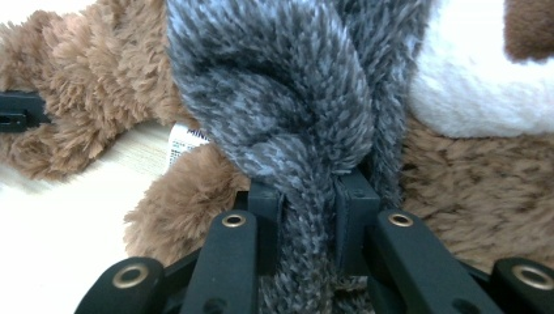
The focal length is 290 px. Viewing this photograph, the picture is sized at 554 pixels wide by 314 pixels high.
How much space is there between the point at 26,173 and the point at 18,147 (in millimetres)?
17

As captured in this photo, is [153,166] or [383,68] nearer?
[383,68]

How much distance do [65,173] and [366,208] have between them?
0.18m

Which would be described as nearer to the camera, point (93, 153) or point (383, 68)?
point (383, 68)

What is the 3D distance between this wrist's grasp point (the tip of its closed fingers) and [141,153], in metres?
0.11

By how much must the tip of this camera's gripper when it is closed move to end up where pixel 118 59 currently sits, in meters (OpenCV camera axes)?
(-0.086, -0.054, 0.026)

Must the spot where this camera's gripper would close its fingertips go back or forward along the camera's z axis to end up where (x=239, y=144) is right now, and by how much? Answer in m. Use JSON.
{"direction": "back", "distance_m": 0.037}

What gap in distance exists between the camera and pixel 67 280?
14.3 centimetres

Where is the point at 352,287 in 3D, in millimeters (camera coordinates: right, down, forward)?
(23, 40, 87)

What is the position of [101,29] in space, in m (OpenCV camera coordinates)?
(-0.090, -0.065, 0.144)

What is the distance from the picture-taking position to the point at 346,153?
76 millimetres

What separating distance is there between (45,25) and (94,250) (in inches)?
4.87

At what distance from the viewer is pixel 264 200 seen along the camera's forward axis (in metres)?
0.07

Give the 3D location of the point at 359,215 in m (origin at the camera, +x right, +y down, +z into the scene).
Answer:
(0.021, 0.015, 0.072)

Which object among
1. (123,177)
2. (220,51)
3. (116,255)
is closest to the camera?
(220,51)

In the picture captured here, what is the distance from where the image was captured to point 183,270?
0.211 ft

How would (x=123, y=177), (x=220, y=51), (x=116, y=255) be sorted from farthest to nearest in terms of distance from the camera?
(x=123, y=177)
(x=116, y=255)
(x=220, y=51)

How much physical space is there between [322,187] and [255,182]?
0.02 metres

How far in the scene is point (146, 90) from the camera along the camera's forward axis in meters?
0.13

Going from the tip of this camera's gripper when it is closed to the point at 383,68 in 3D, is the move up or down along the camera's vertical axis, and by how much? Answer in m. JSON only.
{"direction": "up", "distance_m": 0.028}

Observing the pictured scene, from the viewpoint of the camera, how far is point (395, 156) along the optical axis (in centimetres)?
7.7

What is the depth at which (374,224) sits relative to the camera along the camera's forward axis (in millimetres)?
72

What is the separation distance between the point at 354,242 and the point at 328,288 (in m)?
0.02

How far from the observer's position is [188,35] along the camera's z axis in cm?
6.7

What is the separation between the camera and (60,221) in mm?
159

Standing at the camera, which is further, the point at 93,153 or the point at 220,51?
the point at 93,153

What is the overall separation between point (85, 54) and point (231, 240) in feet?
0.47
